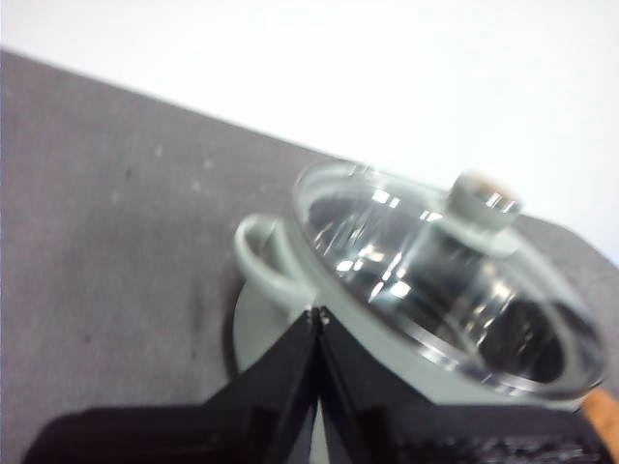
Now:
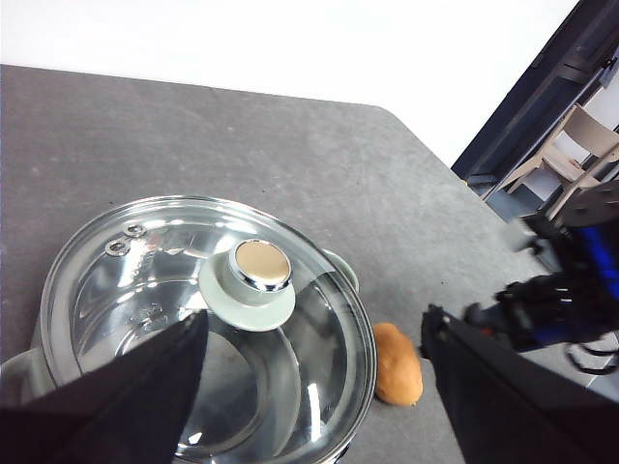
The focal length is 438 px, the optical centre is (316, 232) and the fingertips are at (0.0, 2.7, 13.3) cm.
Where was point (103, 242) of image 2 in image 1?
[340, 173]
